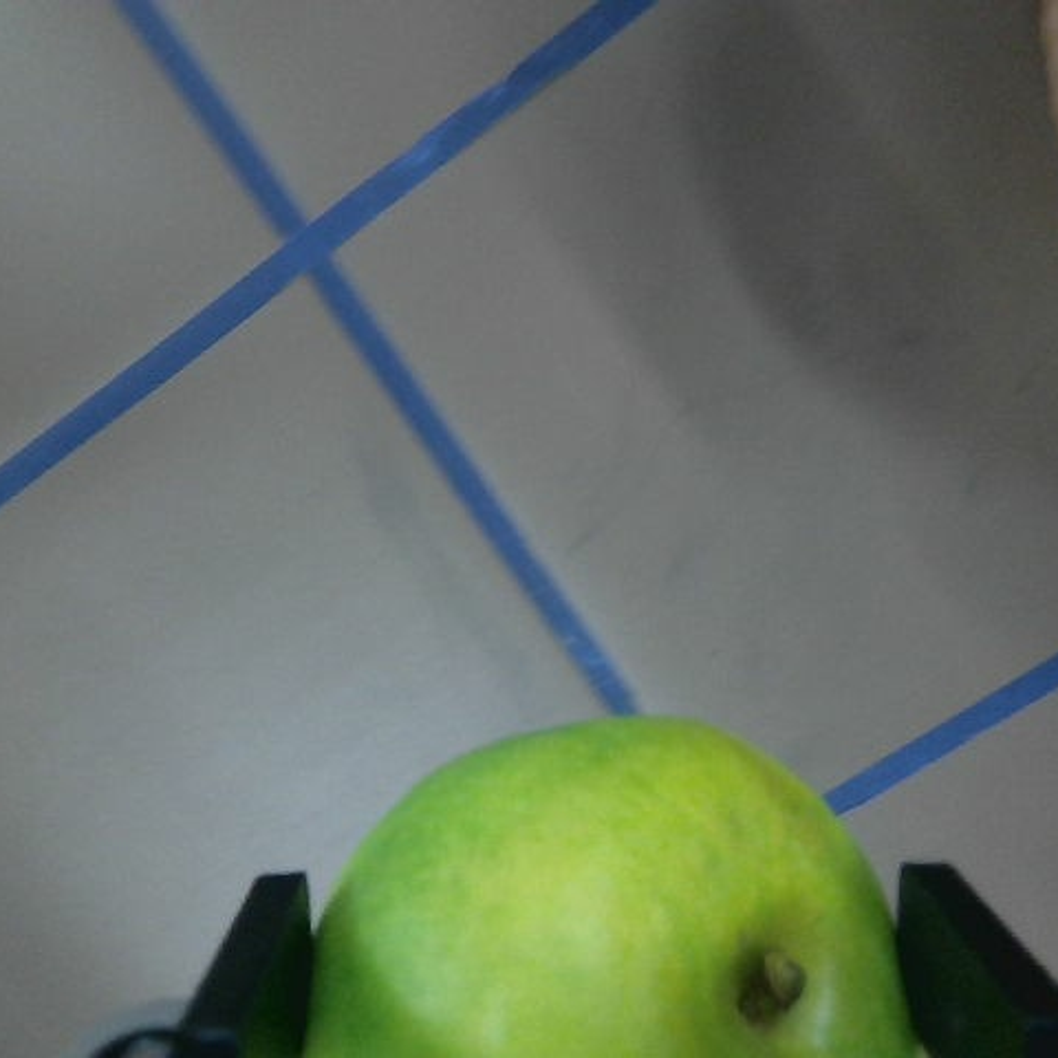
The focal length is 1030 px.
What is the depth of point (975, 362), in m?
0.301
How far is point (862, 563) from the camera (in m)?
0.316
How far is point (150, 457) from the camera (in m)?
0.315
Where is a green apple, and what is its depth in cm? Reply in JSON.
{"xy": [622, 887], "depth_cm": 12.4}
